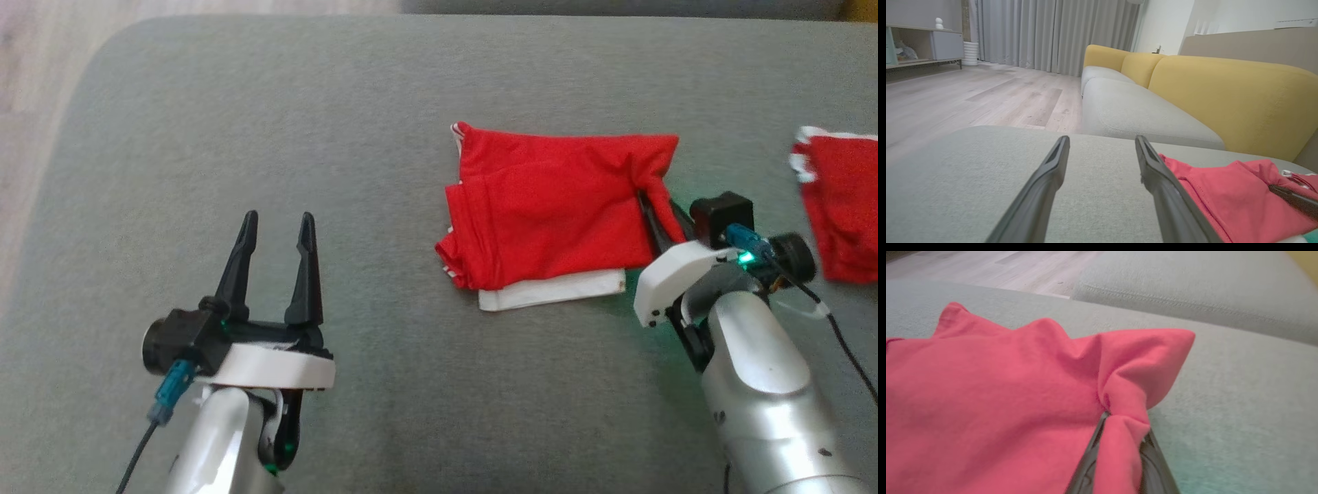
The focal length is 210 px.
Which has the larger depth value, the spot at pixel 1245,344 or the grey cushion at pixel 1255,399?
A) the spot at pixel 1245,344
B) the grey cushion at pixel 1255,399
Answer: A
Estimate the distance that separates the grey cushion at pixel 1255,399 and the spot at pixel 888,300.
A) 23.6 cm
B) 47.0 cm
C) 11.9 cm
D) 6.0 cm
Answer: B
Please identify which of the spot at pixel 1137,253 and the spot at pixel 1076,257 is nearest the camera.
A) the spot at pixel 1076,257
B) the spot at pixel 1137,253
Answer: B
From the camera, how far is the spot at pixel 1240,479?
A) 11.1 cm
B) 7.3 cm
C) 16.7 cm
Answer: A
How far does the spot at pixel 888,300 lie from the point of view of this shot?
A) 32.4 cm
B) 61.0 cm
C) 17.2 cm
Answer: A
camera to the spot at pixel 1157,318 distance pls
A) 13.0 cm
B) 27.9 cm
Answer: B
